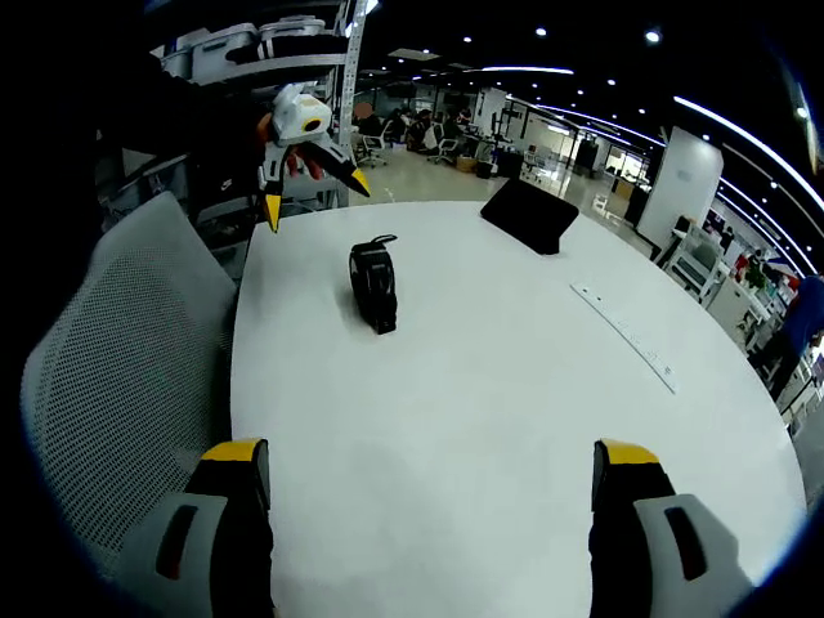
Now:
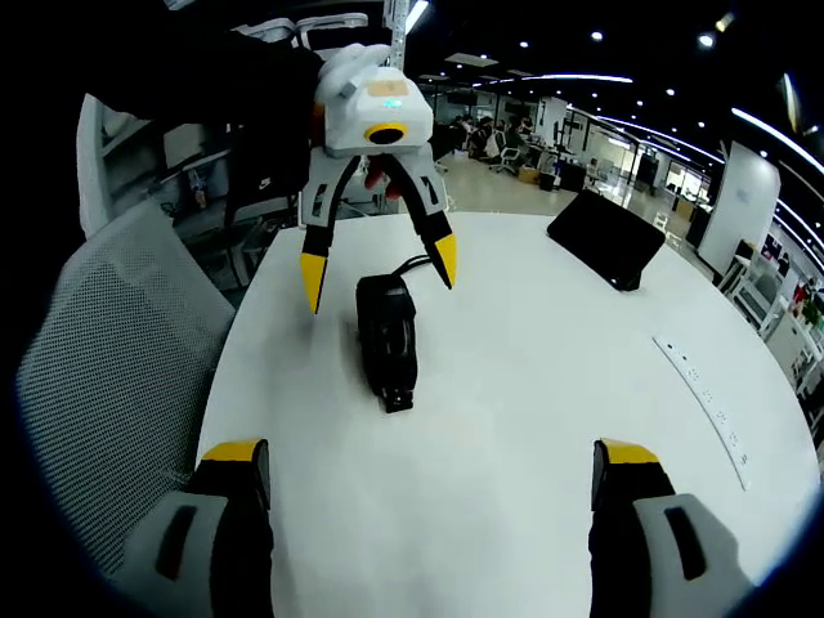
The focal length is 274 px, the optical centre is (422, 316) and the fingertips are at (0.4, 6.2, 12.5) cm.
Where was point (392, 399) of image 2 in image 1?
[381, 323]
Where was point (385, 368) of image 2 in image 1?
[376, 302]
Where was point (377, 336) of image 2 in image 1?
[371, 279]
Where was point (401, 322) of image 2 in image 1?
[386, 267]
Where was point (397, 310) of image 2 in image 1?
[382, 263]
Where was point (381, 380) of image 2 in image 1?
[373, 312]
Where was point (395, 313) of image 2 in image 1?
[381, 264]
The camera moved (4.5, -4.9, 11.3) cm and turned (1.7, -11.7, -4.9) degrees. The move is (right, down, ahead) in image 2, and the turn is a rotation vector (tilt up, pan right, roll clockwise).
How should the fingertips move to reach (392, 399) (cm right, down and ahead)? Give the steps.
In image 1: (381, 323)
Lens distortion: small
With the camera's turn undone = (381, 323) rotated by (-1.7, 11.7, 4.9) degrees = (436, 330)
Parallax in y = 330 − 399 = -69 px
Pixels from centre = 330 − 316 = 14 px
Depth = (focal length × move down − pixels from centre × move ahead) / parallax = (274 × (-4.9) − 14 × 11.3) / (-69) = (-1342.6 − 158.2) / (-69) = -1500.8 / (-69) = 21.8 cm
Right of the camera ≈ -2.5 cm
Down from the camera ≈ 6.9 cm
Offset = (right, down, depth) − fingertips = (-2.5, 6.9, 21.8) − (0.4, 6.2, 12.5) = (-2.9, 0.7, 9.3) cm
Is that point where the fingertips would close? no
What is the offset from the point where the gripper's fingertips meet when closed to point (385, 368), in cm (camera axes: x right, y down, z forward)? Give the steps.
In image 1: (376, 302)
Lens distortion: small
With the camera's turn undone = (376, 302) rotated by (-1.7, 11.7, 4.9) degrees = (433, 309)
Parallax in y = 309 − 368 = -59 px
Pixels from centre = 309 − 316 = -7 px
Depth = (focal length × move down − pixels from centre × move ahead) / parallax = (274 × (-4.9) − (-7) × 11.3) / (-59) = (-1342.6 − (-79.1)) / (-59) = -1263.5 / (-59) = 21.4 cm
Right of the camera = (x − centre x) × depth / focal length = (385 − 422) × 21.4 / 274 = -2.9 cm
Down from the camera = (y − centre y) × depth / focal length = (368 − 316) × 21.4 / 274 = 4.1 cm
Offset = (right, down, depth) − fingertips = (-2.9, 4.1, 21.4) − (0.4, 6.2, 12.5) = (-3.3, -2.1, 8.9) cm
Is that point where the fingertips would close? no
